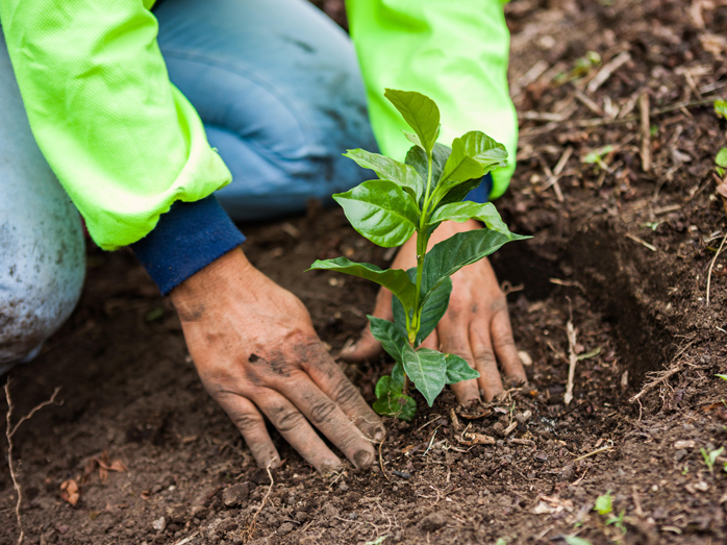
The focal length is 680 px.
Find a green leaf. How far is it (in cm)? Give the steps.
Pixel: (460, 253)
Edge pixels: (423, 273), (528, 236)
Span in the image = √((528 - 423)² + (273 - 236)²) = 111 px
Actual span ≈ 7.8 cm
Depth = focal length · actual span / span in the image = 680 · 7.8 / 111 = 47.8 cm
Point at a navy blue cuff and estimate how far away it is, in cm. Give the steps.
Pixel: (186, 242)
Edge pixels: (145, 268), (227, 215)
Span in the image = √((227 - 145)² + (268 - 215)²) = 98 px
Actual span ≈ 7.9 cm
Depth = focal length · actual span / span in the image = 680 · 7.9 / 98 = 54.8 cm
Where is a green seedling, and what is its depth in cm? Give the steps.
Pixel: (420, 215)
Edge pixels: (404, 418), (432, 102)
Span in the image = √((432 - 404)² + (418 - 102)²) = 317 px
Actual span ≈ 21.4 cm
Depth = focal length · actual span / span in the image = 680 · 21.4 / 317 = 45.9 cm
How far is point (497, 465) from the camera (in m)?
0.501
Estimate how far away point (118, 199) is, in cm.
51.3
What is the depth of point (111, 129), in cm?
50.8
